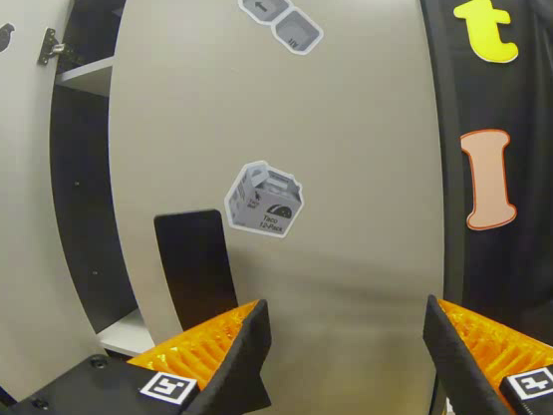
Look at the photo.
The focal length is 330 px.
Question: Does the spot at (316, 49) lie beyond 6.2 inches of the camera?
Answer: Yes

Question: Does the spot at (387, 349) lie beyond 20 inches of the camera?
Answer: No

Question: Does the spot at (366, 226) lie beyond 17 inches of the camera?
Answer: No

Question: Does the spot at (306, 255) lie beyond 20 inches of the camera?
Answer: No

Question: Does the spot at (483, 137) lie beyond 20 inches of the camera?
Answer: Yes

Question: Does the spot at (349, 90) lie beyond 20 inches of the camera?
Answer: No

